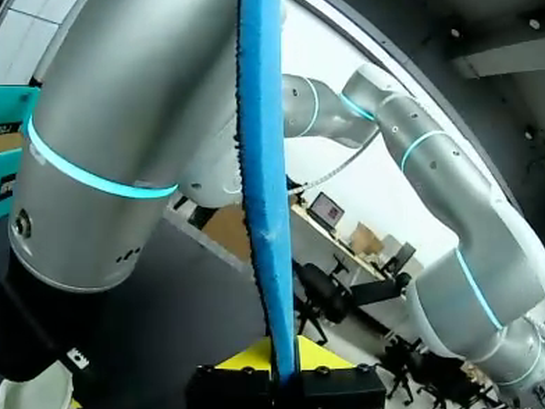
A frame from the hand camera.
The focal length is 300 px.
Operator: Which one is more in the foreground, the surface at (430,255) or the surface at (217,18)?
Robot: surface at (217,18)
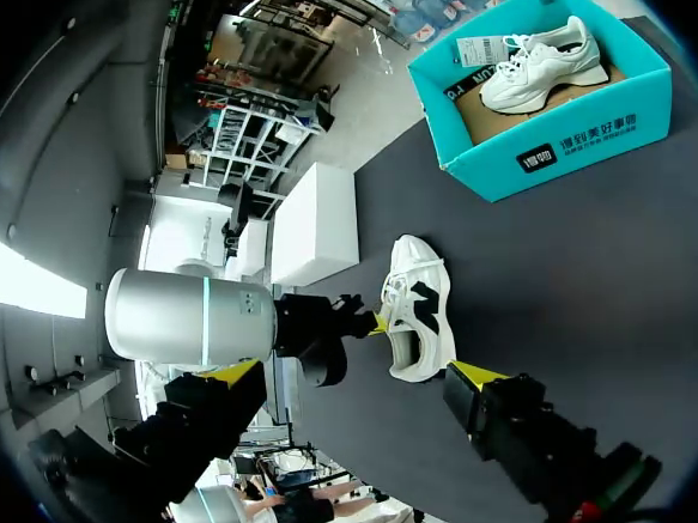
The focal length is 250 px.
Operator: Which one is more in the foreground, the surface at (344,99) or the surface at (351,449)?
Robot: surface at (351,449)
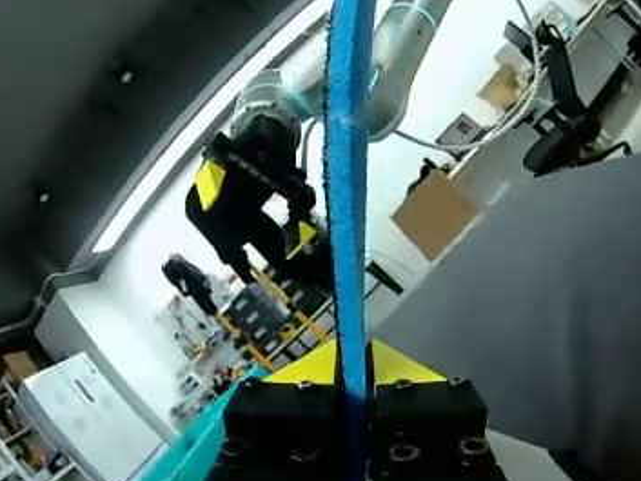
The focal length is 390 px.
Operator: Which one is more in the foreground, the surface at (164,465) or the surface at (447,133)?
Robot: surface at (164,465)
